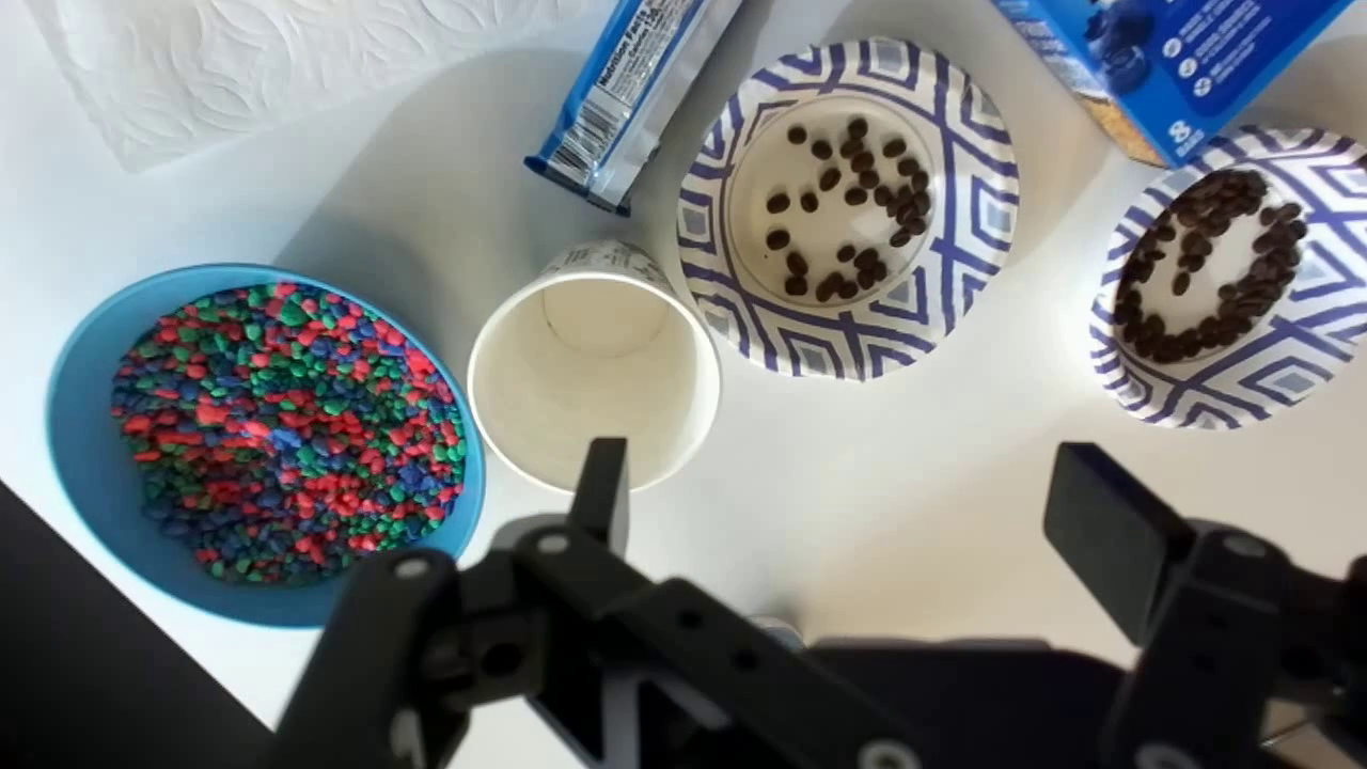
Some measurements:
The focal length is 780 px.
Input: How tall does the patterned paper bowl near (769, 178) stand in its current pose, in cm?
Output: In this pose, the height of the patterned paper bowl near (769, 178) is 4 centimeters.
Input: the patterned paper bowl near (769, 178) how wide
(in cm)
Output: The physical width of the patterned paper bowl near (769, 178) comes out to 14 centimeters.
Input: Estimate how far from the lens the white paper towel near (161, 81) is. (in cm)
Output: The depth of the white paper towel near (161, 81) is 33 centimeters.
